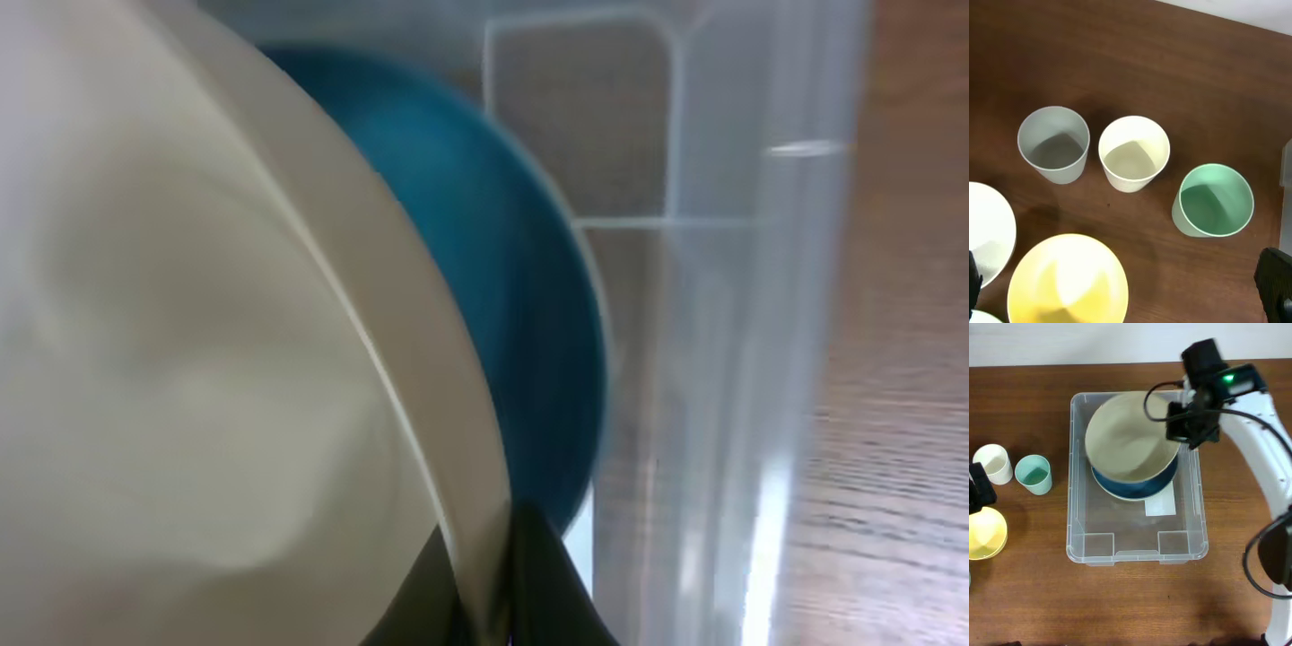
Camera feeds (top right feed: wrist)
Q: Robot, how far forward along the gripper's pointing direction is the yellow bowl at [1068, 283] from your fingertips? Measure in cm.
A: The yellow bowl at [1068, 283] is 16.8cm ahead.
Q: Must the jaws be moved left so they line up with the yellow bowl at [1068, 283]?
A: yep
